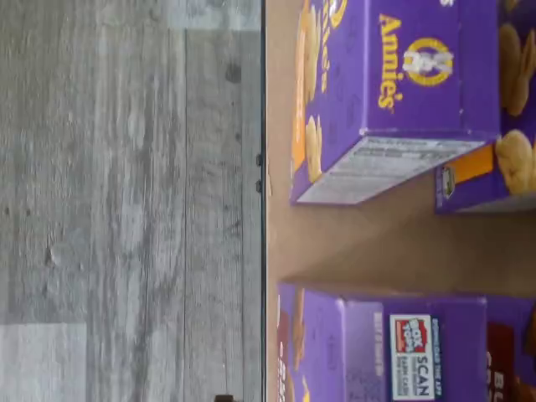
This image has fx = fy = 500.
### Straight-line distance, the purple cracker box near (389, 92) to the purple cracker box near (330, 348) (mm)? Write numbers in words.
eighty-six millimetres

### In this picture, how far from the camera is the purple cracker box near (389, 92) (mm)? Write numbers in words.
one hundred sixty-four millimetres

